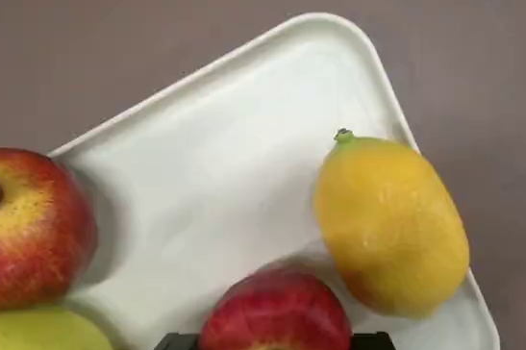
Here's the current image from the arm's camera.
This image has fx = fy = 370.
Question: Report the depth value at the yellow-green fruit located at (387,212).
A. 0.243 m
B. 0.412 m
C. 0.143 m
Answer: C

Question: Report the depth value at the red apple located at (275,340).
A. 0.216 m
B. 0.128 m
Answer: B

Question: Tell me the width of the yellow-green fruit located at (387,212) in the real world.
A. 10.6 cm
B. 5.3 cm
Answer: B

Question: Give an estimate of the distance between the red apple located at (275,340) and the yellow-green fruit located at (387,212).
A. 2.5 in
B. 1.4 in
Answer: A

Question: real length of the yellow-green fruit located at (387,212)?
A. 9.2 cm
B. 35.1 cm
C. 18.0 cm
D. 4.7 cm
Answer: A

